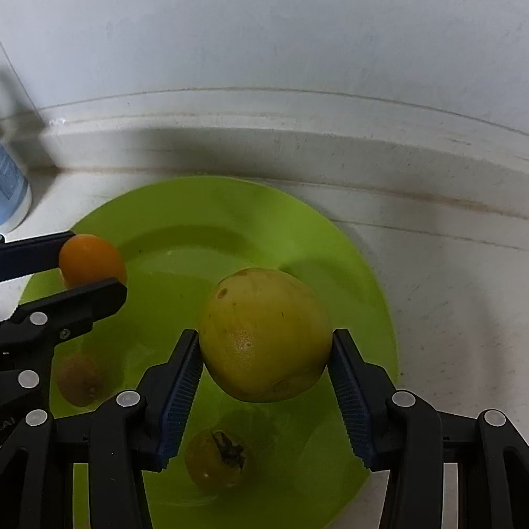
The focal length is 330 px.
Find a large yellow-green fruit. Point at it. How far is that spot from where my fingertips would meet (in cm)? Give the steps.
Where the fingertips would meet: at (267, 338), depth ≈ 12.9 cm
Large yellow-green fruit: at (264, 330), depth ≈ 9.8 cm
Forward = object depth - fingertip depth = 9.8 - 12.9 = -3.1 cm
Right of the fingertips ≈ -0.1 cm
Down from the fingertips ≈ -1.2 cm
Total distance = √(forward² + right² + down²) = √((-3.1)² + (-0.1)² + (-1.2)²) = 3.3 cm
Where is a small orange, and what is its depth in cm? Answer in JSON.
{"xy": [89, 258], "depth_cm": 13.8}
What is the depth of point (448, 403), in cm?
13.6
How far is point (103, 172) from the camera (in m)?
0.246
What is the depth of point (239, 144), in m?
0.202
